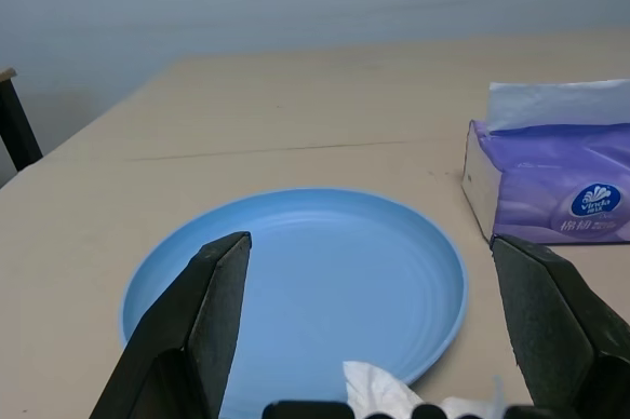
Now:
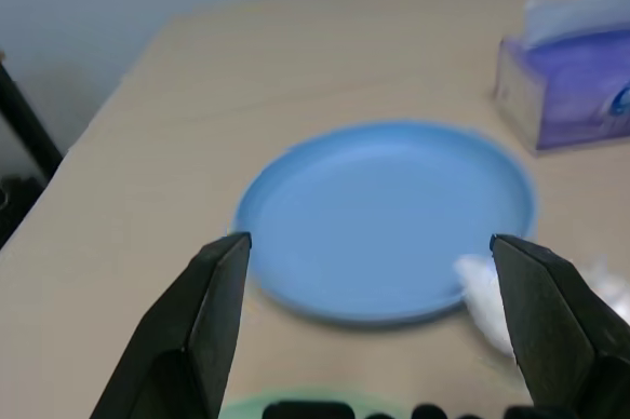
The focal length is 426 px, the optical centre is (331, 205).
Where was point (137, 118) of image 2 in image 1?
[104, 148]
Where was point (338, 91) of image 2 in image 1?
[308, 151]
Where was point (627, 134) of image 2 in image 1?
[591, 239]
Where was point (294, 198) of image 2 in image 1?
hidden
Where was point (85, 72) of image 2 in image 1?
[96, 102]
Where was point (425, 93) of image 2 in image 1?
[393, 165]
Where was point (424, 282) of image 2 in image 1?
[321, 377]
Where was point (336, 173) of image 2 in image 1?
[272, 234]
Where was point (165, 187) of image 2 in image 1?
[96, 221]
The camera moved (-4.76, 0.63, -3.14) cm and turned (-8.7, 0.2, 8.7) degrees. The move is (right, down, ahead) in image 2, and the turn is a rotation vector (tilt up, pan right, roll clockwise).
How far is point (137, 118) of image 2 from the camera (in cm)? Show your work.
In image 1: (104, 148)
Lens distortion: small
Corrected for the turn = (104, 148) rotated by (8.7, -0.2, -8.7) degrees = (85, 117)
Shift in x = 85 - 137 = -52 px
Pixels from centre = 85 - 331 = -246 px
Depth = (focal length × move right - pixels from centre × move ahead) / shift = (426 × (-4.76) - (-246) × (-3.14)) / (-52) = (-2027.76 - 772.44) / (-52) = -2800.2 / (-52) = 53.8 cm
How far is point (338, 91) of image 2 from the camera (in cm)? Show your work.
In image 1: (308, 151)
Lens distortion: small
Corrected for the turn = (308, 151) rotated by (8.7, -0.2, -8.7) degrees = (293, 88)
Shift in x = 293 - 338 = -45 px
Pixels from centre = 293 - 331 = -38 px
Depth = (focal length × move right - pixels from centre × move ahead) / shift = (426 × (-4.76) - (-38) × (-3.14)) / (-45) = (-2027.76 - 119.32) / (-45) = -2147.08 / (-45) = 47.7 cm
